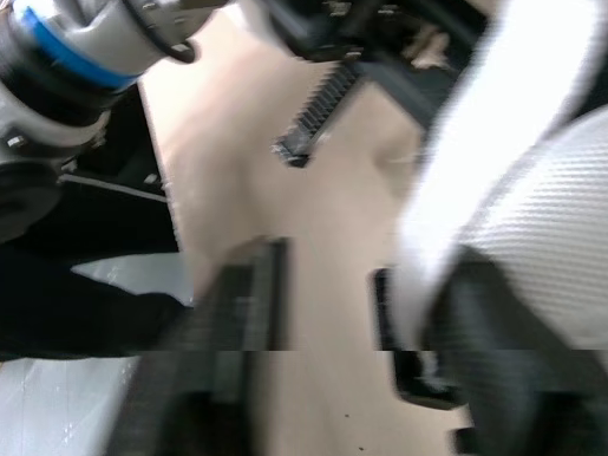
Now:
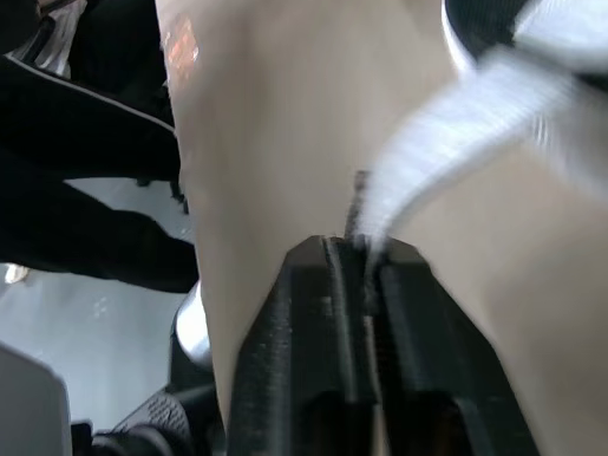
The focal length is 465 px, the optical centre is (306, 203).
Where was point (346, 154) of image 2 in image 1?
[350, 313]
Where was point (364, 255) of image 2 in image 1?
on the gripper
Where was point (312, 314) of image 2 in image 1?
on the gripper
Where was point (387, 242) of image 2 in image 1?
on the gripper
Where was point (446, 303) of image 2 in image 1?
on the gripper
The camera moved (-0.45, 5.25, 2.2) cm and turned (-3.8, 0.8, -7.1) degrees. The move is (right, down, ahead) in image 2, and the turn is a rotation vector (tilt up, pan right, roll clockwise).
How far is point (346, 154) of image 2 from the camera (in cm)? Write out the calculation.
Same point in image 1: (350, 313)
Lens distortion: small
Corrected for the turn = (350, 313) rotated by (3.8, -0.8, 7.1) degrees = (331, 285)
Shift in y = 285 − 154 = 131 px
Pixels from centre = 285 − 203 = 82 px
Depth = (focal length × move down − pixels from centre × move ahead) / shift = (465 × 5.25 − 82 × 2.2) / 131 = (2441.25 − 180.4) / 131 = 2260.85 / 131 = 17.3 cm
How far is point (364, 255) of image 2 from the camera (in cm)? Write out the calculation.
Same point in image 1: it moves with the camera, so can't triangulate
Depth by eye ≈ 7.8 cm
